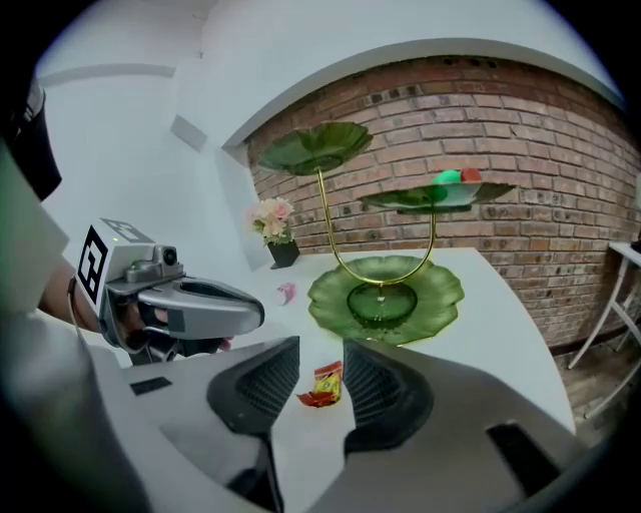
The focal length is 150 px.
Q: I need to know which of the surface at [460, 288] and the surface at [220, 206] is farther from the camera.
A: the surface at [220, 206]
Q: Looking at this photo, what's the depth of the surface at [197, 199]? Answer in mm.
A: 633 millimetres
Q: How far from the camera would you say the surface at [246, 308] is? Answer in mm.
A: 115 millimetres
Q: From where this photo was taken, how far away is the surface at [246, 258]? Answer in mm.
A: 776 millimetres
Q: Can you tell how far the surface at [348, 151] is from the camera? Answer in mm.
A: 176 millimetres
